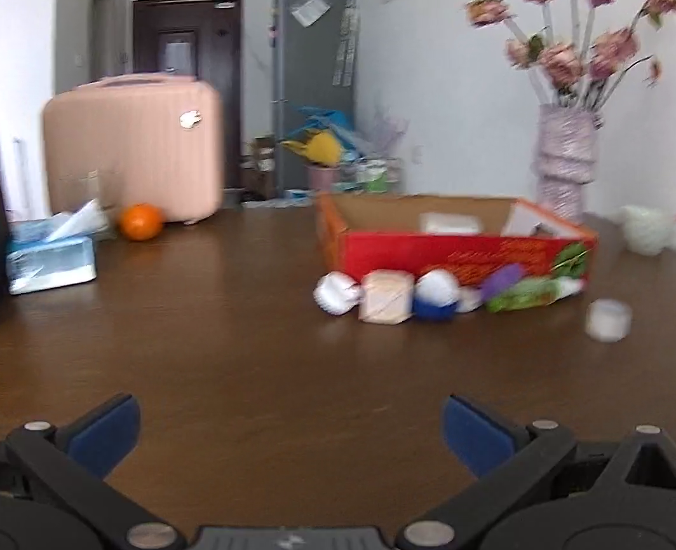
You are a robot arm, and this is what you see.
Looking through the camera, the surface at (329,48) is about 315 centimeters away.
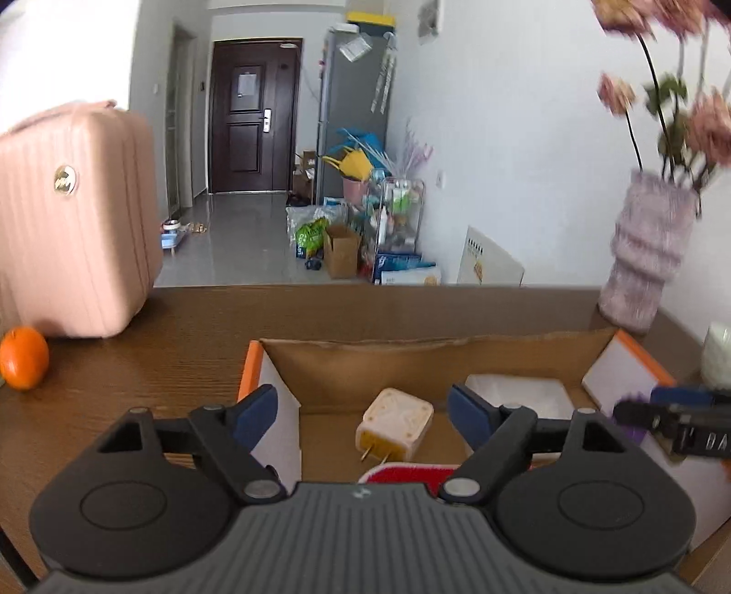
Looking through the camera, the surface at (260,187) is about 430 centimeters away.
